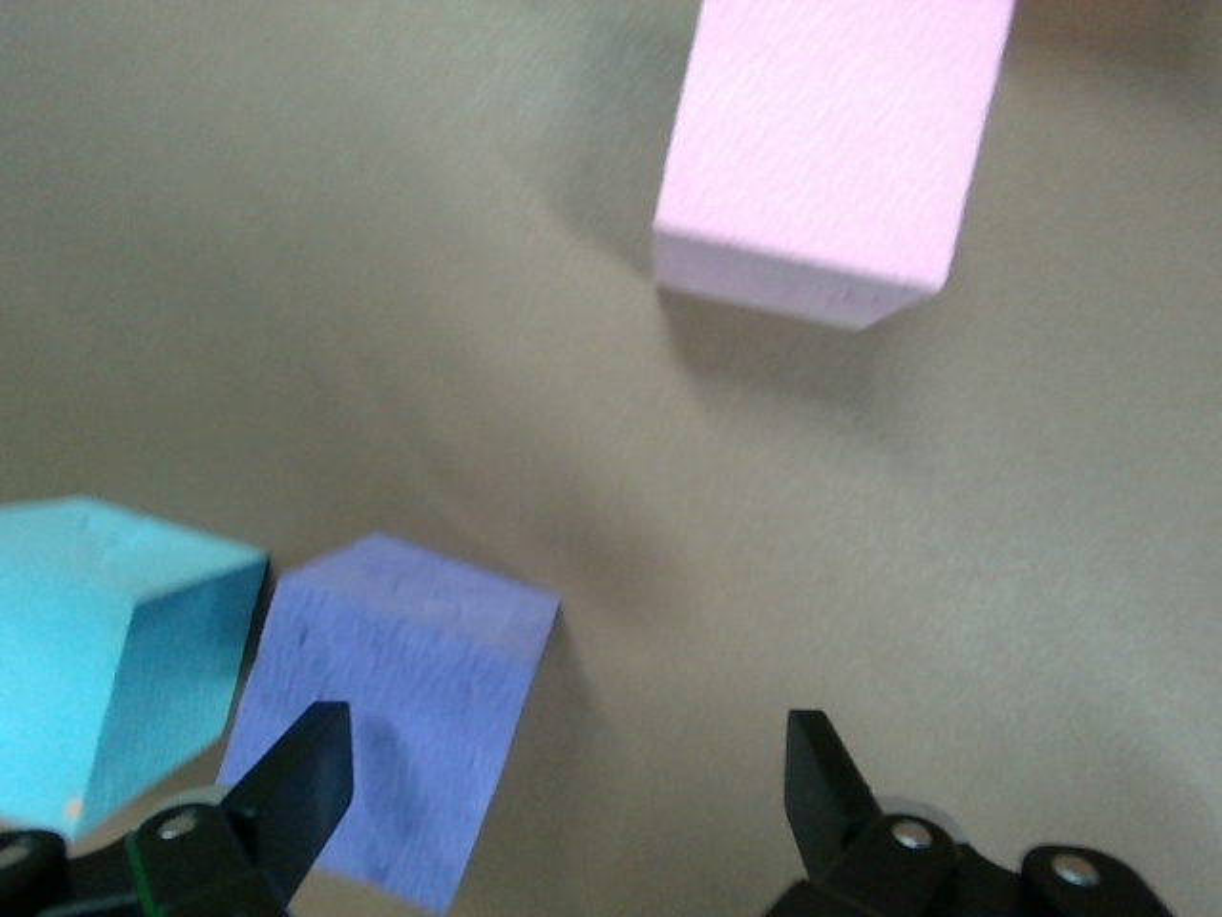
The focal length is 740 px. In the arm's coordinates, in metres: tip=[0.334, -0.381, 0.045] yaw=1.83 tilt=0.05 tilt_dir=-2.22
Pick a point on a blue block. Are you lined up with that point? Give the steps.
Blue block: at (107, 648)
Spot straight below the gripper: (588, 670)
Offset right in the image ≈ -0.102 m
Offset up in the image ≈ 0.024 m
Image right, in the arm's axes = (cos(yaw), sin(yaw)) = (cos(1.83), sin(1.83)) = (-0.256, 0.967)
Image up, in the arm's axes = (-sin(yaw), cos(yaw)) = (-0.967, -0.256)
Move = offset right × image right + offset up × image up = -0.102 × (-0.256, 0.967) + 0.024 × (-0.967, -0.256) = (0.003, -0.105) m
New position = tip + move = (0.334, -0.381) + (0.003, -0.105) = (0.337, -0.486) m
Distance to move = √(0.003² + (-0.105)²) = 0.105 m
Lined up (within 0.02 m)? 0.105 ≥ 0.02, so no
